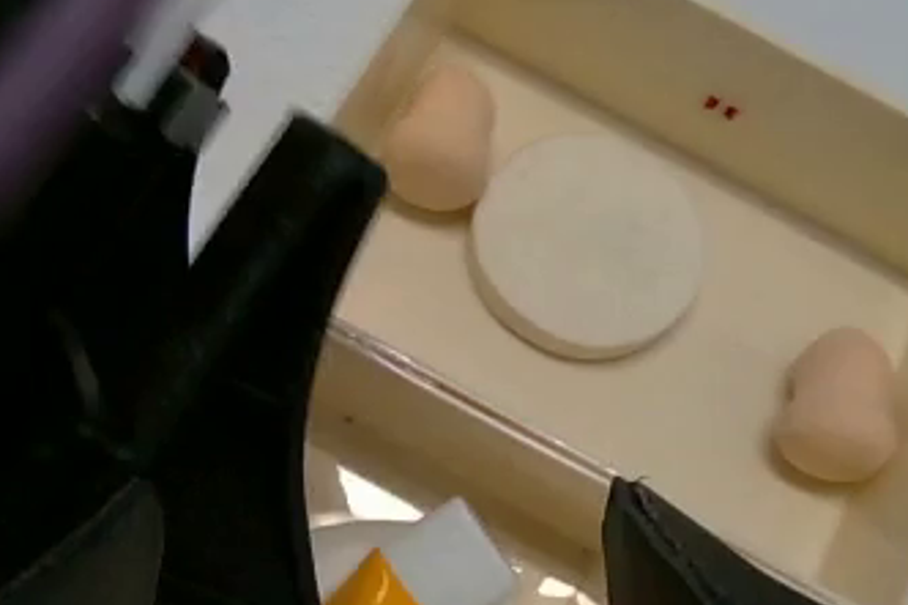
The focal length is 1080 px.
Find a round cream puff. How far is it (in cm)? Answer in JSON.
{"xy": [438, 140], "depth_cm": 37.4}
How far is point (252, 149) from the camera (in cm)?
40.6
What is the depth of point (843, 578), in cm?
35.4
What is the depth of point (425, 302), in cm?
39.1
